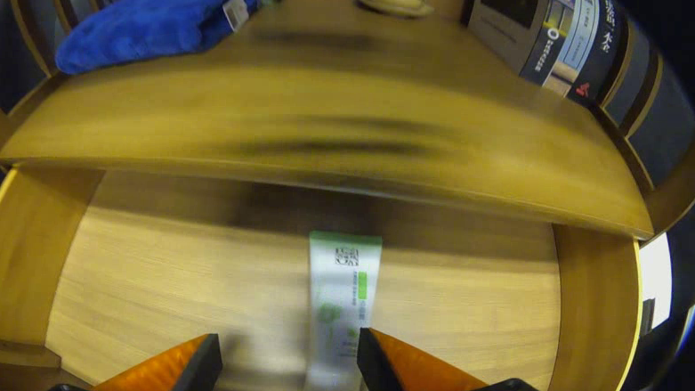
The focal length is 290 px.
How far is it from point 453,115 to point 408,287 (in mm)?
145

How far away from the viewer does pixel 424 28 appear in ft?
0.876

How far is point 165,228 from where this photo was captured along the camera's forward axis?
0.213 metres

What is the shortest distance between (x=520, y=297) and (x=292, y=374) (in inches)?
8.39

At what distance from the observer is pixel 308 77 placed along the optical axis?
0.180 m

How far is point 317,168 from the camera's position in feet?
0.445

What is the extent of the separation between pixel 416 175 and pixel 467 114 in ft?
0.251

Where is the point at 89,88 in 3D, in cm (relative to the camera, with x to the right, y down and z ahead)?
(-21.9, -12.2, 16.7)

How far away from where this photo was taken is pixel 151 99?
0.523 feet

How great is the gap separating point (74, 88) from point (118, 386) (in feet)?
0.959

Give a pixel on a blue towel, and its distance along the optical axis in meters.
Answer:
[154,22], 0.146 meters

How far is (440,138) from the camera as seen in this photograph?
15.6cm

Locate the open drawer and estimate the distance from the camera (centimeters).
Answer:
(158, 285), 18.6 centimeters

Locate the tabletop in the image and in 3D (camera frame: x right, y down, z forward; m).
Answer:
(319, 116), at (-0.014, -0.051, 0.157)

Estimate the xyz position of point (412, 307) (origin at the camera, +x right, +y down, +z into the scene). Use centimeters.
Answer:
(5.3, 9.5, 20.4)

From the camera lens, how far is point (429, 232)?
23.9 centimetres

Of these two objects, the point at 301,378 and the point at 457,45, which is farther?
the point at 457,45

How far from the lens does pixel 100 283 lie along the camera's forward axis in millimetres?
175

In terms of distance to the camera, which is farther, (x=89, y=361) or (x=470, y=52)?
(x=470, y=52)

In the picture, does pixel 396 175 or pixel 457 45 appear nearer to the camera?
pixel 396 175
